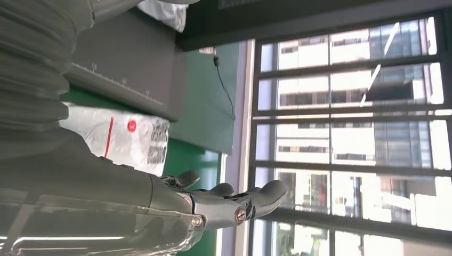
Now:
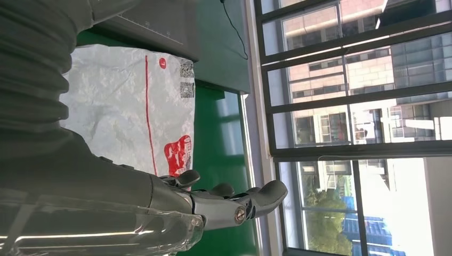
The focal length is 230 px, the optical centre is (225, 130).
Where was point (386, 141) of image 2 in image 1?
[364, 212]
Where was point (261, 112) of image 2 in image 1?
[245, 162]
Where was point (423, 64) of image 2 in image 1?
[401, 142]
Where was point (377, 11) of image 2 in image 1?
[363, 89]
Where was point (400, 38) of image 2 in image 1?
[381, 116]
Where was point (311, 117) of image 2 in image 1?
[294, 173]
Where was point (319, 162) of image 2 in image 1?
[296, 225]
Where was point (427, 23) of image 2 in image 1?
[405, 107]
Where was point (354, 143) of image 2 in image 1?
[333, 210]
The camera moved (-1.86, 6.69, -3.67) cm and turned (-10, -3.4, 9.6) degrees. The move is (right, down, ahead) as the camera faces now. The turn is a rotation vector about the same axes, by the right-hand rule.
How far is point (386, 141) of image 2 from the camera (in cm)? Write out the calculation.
Same point in image 1: (364, 212)
Lens distortion: small
Corrected for the turn = (364, 212) rotated by (10, 3.4, -9.6) degrees = (386, 146)
Parallax in y = 146 - 141 = 5 px, too small to triangulate
Depth by eye ≈ 266.6 cm
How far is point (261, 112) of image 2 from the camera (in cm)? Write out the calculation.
Same point in image 1: (245, 162)
Lens distortion: small
Corrected for the turn = (245, 162) rotated by (10, 3.4, -9.6) degrees = (260, 117)
Parallax in y = 117 - 112 = 5 px, too small to triangulate
Depth by eye ≈ 334.1 cm
